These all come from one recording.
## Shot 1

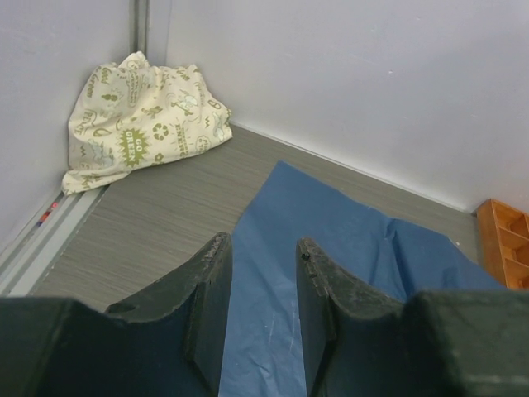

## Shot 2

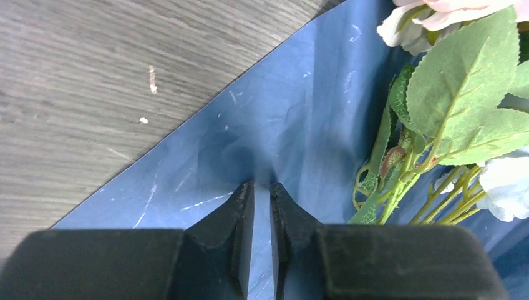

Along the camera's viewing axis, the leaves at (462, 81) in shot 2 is 10.0 centimetres out.
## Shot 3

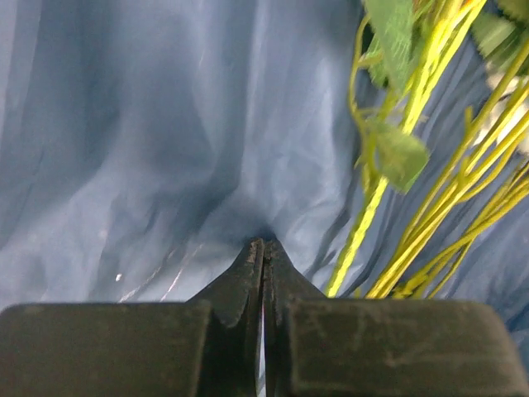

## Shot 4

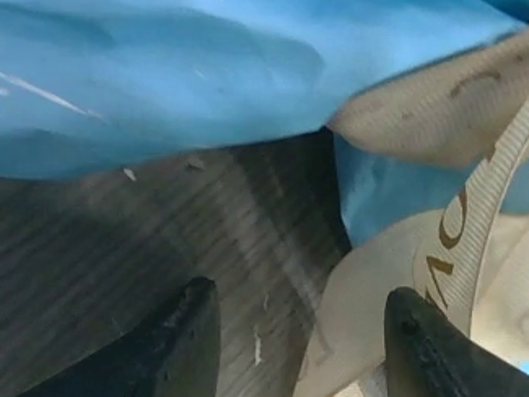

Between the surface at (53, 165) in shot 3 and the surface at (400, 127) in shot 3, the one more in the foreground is the surface at (53, 165) in shot 3.
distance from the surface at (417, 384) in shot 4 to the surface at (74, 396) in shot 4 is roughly 4.5 centimetres
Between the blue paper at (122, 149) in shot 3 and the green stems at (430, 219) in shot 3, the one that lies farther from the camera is the green stems.
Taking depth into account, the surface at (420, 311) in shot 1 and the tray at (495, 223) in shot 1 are 90.3 centimetres apart.
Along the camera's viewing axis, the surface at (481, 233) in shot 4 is 11.2 centimetres out.
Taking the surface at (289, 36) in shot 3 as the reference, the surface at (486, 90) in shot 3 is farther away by 4.3 centimetres.
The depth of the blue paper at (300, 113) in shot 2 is 13.2 centimetres.
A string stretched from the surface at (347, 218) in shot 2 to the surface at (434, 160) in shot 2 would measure 7.7 centimetres.
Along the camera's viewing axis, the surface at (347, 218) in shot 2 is 18.3 centimetres out.
